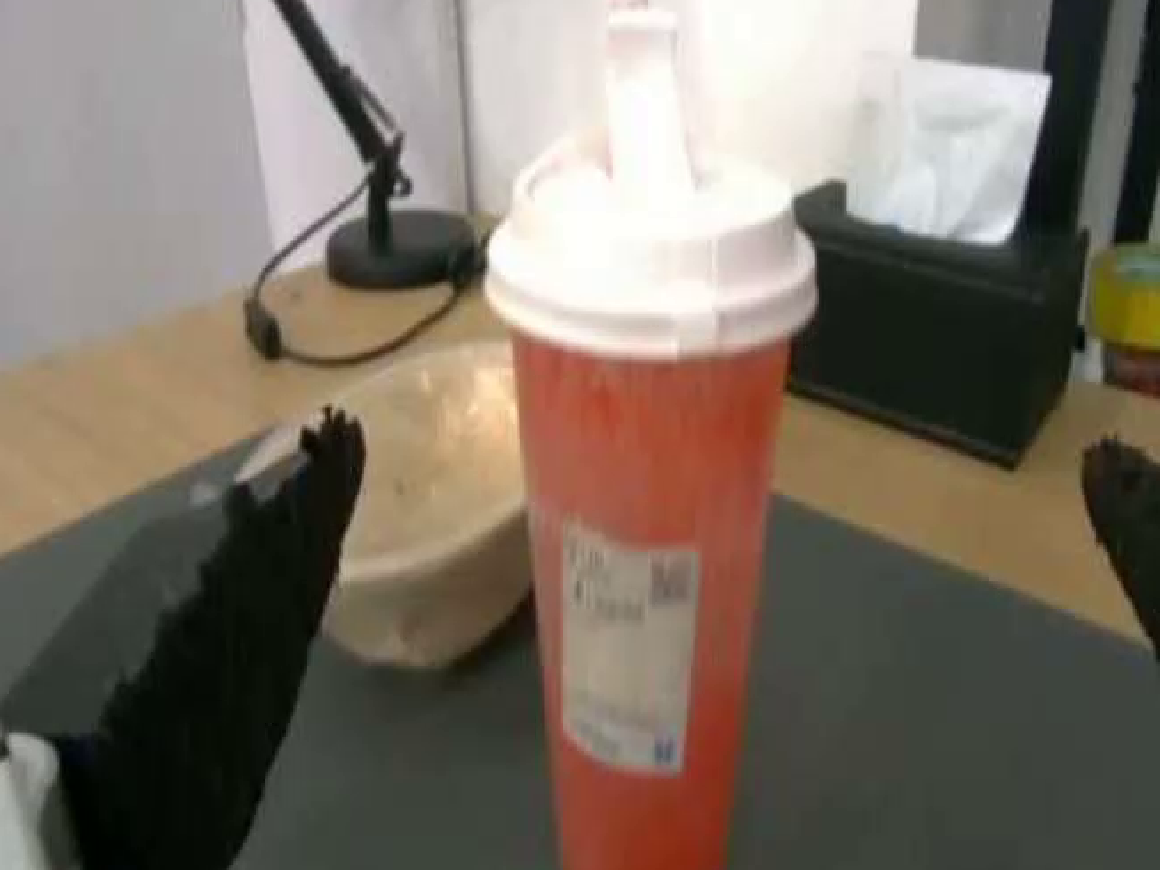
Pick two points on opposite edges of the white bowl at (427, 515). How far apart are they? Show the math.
Actual span ≈ 15.8 cm
Edges: (427, 352), (427, 668)
Span in pixels = 668 - 352 = 316 px
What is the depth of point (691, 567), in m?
0.227
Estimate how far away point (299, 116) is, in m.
1.154
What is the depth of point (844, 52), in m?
0.721
